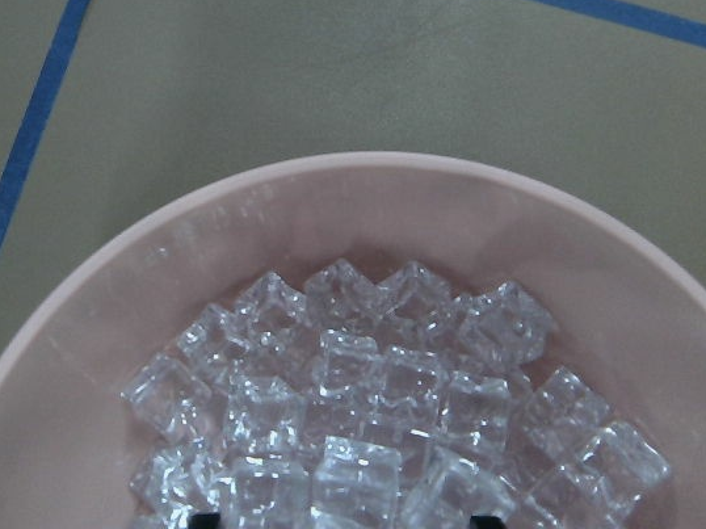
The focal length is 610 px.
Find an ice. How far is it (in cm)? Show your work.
Pixel: (357, 475)
Endpoints: (314, 474), (397, 491)
Size in the image = sqrt((397 - 314)**2 + (491 - 474)**2) = 85 px
Real size ~ 2.5 cm
Depth = focal length * real size / size in the image = 610 * 2.5 / 85 = 17.9 cm
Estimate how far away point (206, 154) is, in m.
0.242
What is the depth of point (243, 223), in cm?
16.5
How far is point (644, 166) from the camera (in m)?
0.241
